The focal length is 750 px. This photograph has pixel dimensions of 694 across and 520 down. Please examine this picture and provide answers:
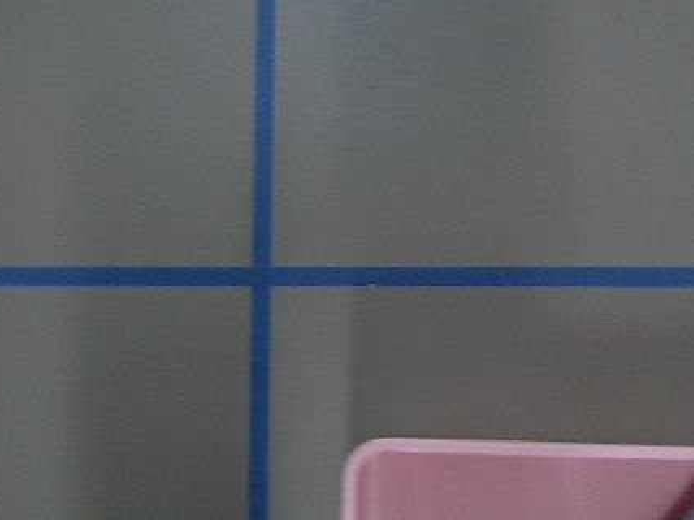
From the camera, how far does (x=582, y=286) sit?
380 millimetres

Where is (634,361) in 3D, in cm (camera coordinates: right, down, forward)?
(14.4, 5.1, 37.6)

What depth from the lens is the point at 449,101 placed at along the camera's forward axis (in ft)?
1.282

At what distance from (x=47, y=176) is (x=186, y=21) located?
0.352 ft

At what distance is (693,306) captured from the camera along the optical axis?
37.9 cm

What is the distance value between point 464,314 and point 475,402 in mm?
44

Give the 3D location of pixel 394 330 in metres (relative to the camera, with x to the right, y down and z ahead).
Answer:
(0.024, 0.035, 0.376)

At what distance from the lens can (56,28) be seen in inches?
15.37

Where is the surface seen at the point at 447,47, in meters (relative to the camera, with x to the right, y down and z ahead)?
(0.053, -0.111, 0.394)

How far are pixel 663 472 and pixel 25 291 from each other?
0.325 metres

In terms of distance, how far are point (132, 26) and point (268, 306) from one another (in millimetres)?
163

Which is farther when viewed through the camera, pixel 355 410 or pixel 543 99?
pixel 543 99

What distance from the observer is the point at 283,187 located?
383 millimetres

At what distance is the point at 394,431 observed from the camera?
0.365 metres

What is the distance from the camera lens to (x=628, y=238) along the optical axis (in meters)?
0.384

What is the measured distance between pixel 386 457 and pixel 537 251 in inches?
5.06

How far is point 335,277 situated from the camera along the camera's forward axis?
37.7 centimetres

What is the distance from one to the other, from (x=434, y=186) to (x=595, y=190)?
3.25 inches

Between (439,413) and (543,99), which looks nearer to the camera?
(439,413)

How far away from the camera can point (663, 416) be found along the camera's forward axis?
0.372 m
